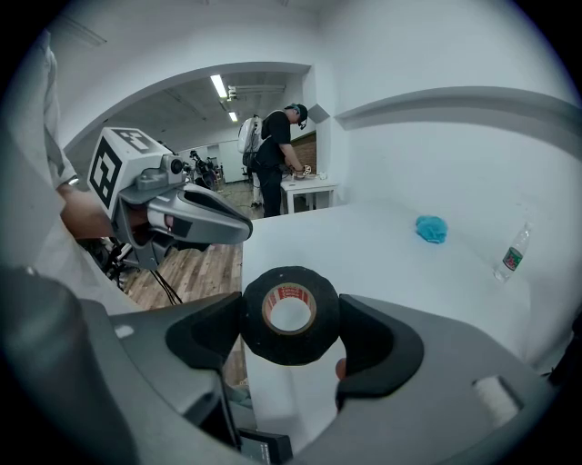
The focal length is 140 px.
* **sensor-to-point (356, 116) distance (centimetres):** 106.6
* **sensor-to-point (171, 280) distance (centimetres):** 121.8
* **sensor-to-white table near (382, 246) distance (centimetres):** 43.5
* **sensor-to-point (191, 220) distance (centimetres):** 10.8
